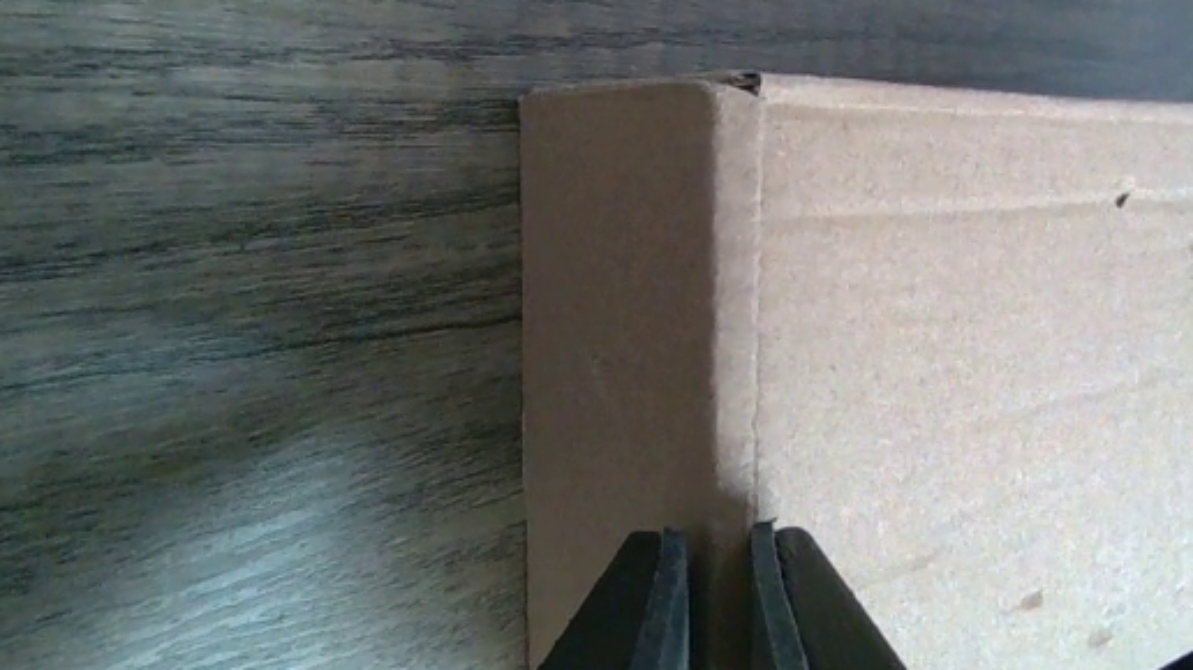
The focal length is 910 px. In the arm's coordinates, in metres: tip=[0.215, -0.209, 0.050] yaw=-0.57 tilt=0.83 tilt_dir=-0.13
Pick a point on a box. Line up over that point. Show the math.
Box: at (1060, 359)
Where the gripper would land: (717, 582)
Error right in the image: about 0.062 m
Error up in the image: about 0.014 m
Image right, in the arm's axes = (cos(yaw), sin(yaw)) = (cos(-0.57), sin(-0.57)) = (0.842, -0.540)
Image up, in the arm's axes = (-sin(yaw), cos(yaw)) = (0.540, 0.842)
Move = error right * image right + error up * image up = 0.062 * (0.842, -0.540) + 0.014 * (0.540, 0.842) = (0.060, -0.022) m
New position = tip + move = (0.215, -0.209) + (0.060, -0.022) = (0.275, -0.231) m
Distance to move = sqrt(0.060^2 + (-0.022)^2) = 0.064 m
Lined up before moving (within 0.02 m)? 0.064 >= 0.02, so no
